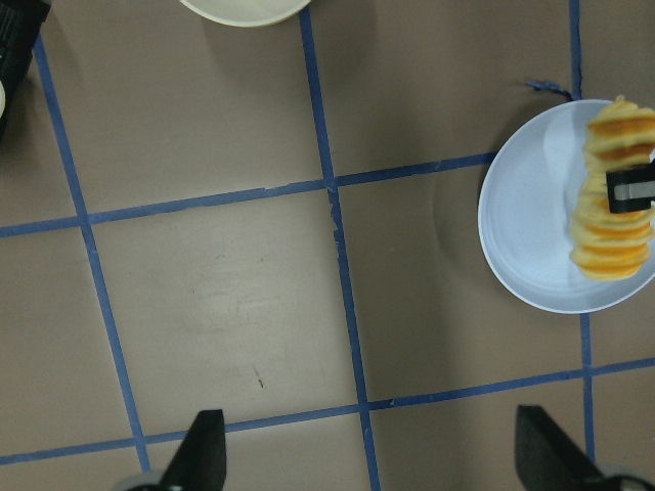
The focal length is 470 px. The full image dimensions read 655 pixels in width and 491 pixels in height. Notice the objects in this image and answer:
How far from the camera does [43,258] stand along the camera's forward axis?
46.4cm

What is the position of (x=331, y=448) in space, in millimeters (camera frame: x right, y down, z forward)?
(1, 219, 516)

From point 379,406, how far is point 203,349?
0.195 metres

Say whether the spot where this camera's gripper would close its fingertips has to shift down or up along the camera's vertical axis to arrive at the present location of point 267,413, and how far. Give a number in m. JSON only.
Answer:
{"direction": "down", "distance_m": 0.120}

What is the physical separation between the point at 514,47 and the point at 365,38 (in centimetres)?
13.8

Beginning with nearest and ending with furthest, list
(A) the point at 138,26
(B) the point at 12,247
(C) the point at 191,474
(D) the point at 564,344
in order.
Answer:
(C) the point at 191,474, (A) the point at 138,26, (B) the point at 12,247, (D) the point at 564,344

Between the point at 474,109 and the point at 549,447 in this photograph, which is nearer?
the point at 549,447

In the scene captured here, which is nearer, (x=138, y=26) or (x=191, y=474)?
(x=191, y=474)

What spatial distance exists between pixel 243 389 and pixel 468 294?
10.00 inches

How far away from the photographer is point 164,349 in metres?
0.487

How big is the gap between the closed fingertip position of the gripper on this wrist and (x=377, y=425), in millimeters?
378

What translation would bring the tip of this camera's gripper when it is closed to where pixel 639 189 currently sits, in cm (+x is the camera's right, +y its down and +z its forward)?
(22.4, -10.2, 20.2)

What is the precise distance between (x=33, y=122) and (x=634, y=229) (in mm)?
540

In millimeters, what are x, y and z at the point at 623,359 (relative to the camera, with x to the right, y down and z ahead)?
(314, 120, 506)

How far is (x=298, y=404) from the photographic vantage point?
1.654ft

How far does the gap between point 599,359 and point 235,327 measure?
385 millimetres

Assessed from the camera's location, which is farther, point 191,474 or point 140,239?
point 140,239

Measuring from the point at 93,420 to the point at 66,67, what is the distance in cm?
35.4

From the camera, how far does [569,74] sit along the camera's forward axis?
44.4cm

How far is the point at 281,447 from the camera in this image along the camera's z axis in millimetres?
513

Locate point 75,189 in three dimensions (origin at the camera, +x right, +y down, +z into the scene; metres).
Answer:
(-0.243, -0.055, 0.452)

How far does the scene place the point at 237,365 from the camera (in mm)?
493

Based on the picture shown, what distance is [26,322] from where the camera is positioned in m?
0.476

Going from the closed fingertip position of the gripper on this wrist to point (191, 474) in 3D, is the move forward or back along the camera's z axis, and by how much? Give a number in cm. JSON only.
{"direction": "back", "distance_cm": 4.8}

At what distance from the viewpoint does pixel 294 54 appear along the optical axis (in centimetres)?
43.3

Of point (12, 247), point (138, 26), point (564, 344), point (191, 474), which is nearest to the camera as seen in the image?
point (191, 474)

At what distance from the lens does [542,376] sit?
1.663 ft
